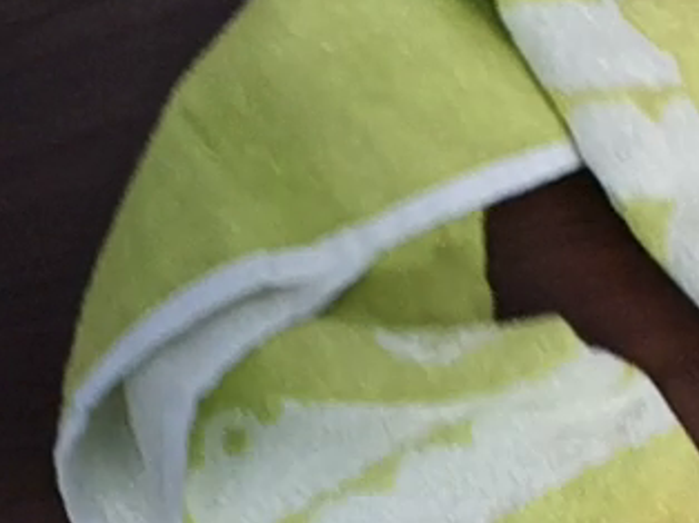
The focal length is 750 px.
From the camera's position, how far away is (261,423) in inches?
6.34

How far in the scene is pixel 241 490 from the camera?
0.160 meters

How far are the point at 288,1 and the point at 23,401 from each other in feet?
0.371

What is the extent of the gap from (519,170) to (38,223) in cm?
11.9

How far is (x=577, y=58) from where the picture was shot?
16.1cm

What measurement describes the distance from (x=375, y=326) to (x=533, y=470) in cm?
4.9

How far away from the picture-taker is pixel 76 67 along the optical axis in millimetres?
192

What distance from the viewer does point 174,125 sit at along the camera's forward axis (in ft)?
0.557

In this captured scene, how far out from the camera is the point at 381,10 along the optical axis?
16.1 cm

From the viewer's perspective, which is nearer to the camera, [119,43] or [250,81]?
[250,81]

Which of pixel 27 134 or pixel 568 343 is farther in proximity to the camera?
pixel 27 134

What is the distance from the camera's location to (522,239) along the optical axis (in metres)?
0.184

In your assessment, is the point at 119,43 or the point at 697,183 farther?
the point at 119,43

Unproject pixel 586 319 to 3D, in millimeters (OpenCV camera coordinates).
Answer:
(59, 14, 179)

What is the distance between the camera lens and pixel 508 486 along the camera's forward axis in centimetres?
16.1

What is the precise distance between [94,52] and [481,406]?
13.7cm

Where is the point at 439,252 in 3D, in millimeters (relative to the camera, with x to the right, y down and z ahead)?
(21, -2, 174)

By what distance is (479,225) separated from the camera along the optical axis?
18.0cm

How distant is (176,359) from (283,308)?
26 mm

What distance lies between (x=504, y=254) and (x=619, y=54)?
0.185ft

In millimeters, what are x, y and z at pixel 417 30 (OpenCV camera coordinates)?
(15, -52, 163)
